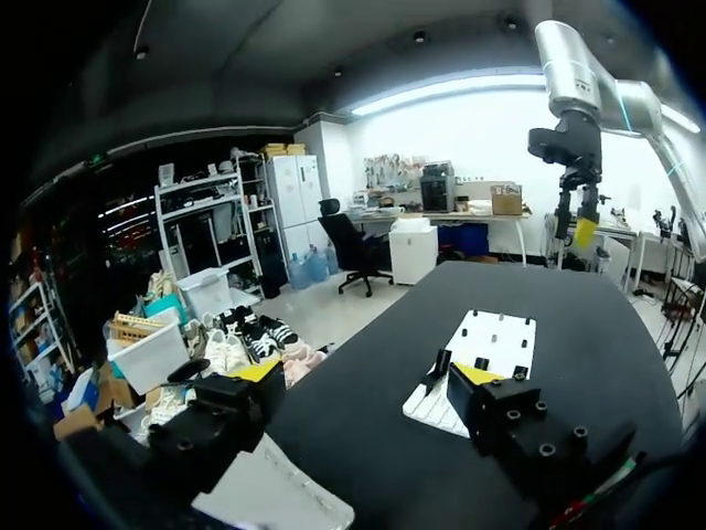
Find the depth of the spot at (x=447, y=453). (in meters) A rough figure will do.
Approximately 0.2 meters
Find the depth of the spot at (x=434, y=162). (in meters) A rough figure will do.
Approximately 2.8 meters
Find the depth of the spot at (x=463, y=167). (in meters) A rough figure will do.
Approximately 2.8 meters
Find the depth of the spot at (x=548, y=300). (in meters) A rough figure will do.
Approximately 0.5 meters
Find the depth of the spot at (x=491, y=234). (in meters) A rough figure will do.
Approximately 2.8 meters
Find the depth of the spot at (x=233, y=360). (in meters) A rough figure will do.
Approximately 0.7 meters
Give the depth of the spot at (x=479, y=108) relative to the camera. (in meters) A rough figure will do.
Approximately 2.3 meters
